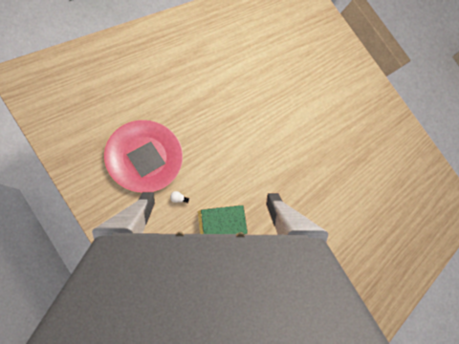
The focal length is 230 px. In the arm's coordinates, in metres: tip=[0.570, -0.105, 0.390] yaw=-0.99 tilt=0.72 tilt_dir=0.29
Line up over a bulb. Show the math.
Bulb: pixel (179, 198)
Spot straight below the gripper: (172, 216)
Error right in the picture ≈ 0.011 m
Error up in the picture ≈ 0.037 m
Picture right, in the arm's axes = (cos(yaw), sin(yaw)) = (cos(-0.99), sin(-0.99)) = (0.549, -0.836)
Picture up, in the arm's axes = (-sin(yaw), cos(yaw)) = (0.836, 0.549)
Move = error right × picture right + error up × picture up = 0.011 × (0.549, -0.836) + 0.037 × (0.836, 0.549) = (0.037, 0.011) m
New position = tip + move = (0.570, -0.105) + (0.037, 0.011) = (0.607, -0.094) m
Length of the move = √(0.037² + 0.011²) = 0.039 m
Lined up before the move (within 0.02 m)? 0.039 ≥ 0.02, so no
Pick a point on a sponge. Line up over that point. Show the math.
Sponge: pixel (223, 220)
Spot straight below the gripper: (172, 216)
Error right in the picture ≈ 0.102 m
Error up in the picture ≈ -0.007 m
Picture right, in the arm's axes = (cos(yaw), sin(yaw)) = (cos(-0.99), sin(-0.99)) = (0.549, -0.836)
Picture up, in the arm's axes = (-sin(yaw), cos(yaw)) = (0.836, 0.549)
Move = error right × picture right + error up × picture up = 0.102 × (0.549, -0.836) + (-0.007) × (0.836, 0.549) = (0.050, -0.089) m
New position = tip + move = (0.570, -0.105) + (0.050, -0.089) = (0.620, -0.194) m
Length of the move = √(0.050² + (-0.089)²) = 0.102 m
Lined up before the move (within 0.02 m)? 0.102 ≥ 0.02, so no
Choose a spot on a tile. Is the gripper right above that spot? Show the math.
Tile: pixel (145, 159)
Spot straight below the gripper: (172, 216)
Error right in the picture ≈ -0.063 m
Error up in the picture ≈ 0.119 m
Picture right, in the arm's axes = (cos(yaw), sin(yaw)) = (cos(-0.99), sin(-0.99)) = (0.549, -0.836)
Picture up, in the arm's axes = (-sin(yaw), cos(yaw)) = (0.836, 0.549)
Move = error right × picture right + error up × picture up = -0.063 × (0.549, -0.836) + 0.119 × (0.836, 0.549) = (0.065, 0.118) m
New position = tip + move = (0.570, -0.105) + (0.065, 0.118) = (0.635, 0.013) m
Length of the move = √(0.065² + 0.118²) = 0.135 m
Lined up (within 0.02 m)? 0.135 ≥ 0.02, so no
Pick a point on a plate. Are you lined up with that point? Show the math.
Plate: pixel (133, 140)
Spot straight below the gripper: (172, 216)
Error right in the picture ≈ -0.092 m
Error up in the picture ≈ 0.159 m
Picture right, in the arm's axes = (cos(yaw), sin(yaw)) = (cos(-0.99), sin(-0.99)) = (0.549, -0.836)
Picture up, in the arm's axes = (-sin(yaw), cos(yaw)) = (0.836, 0.549)
Move = error right × picture right + error up × picture up = -0.092 × (0.549, -0.836) + 0.159 × (0.836, 0.549) = (0.082, 0.164) m
New position = tip + move = (0.570, -0.105) + (0.082, 0.164) = (0.652, 0.059) m
Length of the move = √(0.082² + 0.164²) = 0.183 m
Lined up (within 0.02 m)? 0.183 ≥ 0.02, so no
